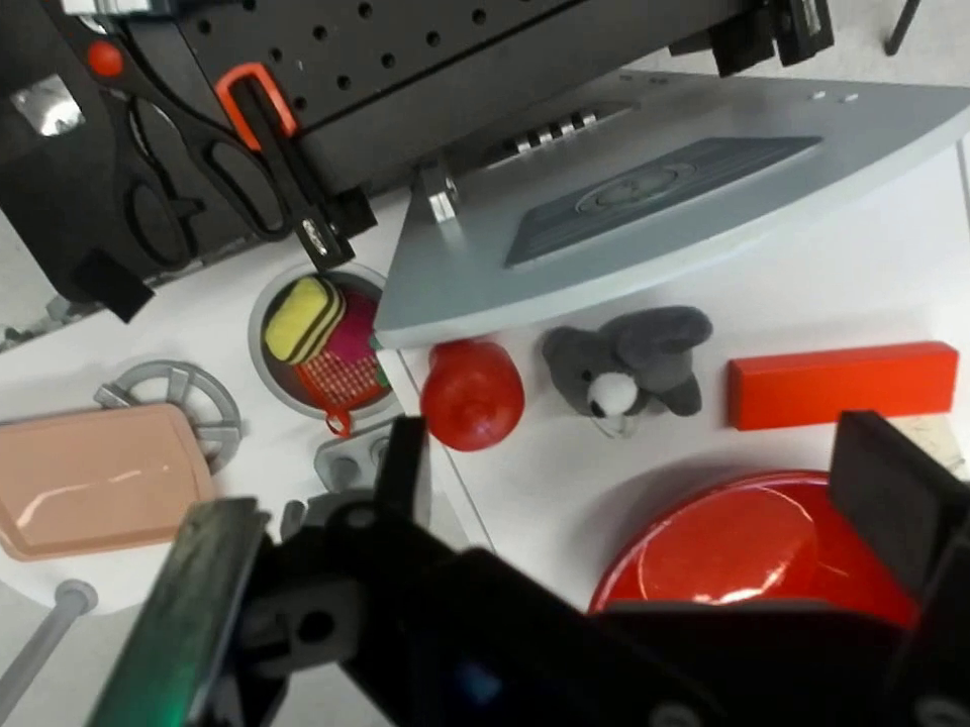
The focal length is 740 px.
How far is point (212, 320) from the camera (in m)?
0.700
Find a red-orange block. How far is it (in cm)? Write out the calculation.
Pixel: (841, 386)
Opposite edges: (725, 396), (956, 375)
Apparent size = √((956 - 725)² + (396 - 375)²) = 232 px
Real size ≈ 9.5 cm
Depth = focal length · real size / apparent size = 740 · 9.5 / 232 = 30.3 cm
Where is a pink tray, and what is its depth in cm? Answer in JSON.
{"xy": [86, 480], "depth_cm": 73.1}
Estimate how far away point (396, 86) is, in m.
0.388
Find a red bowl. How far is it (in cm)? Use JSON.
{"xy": [724, 535], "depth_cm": 35.0}
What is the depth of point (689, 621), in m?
0.094
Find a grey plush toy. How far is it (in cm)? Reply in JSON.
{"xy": [629, 364], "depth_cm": 27.9}
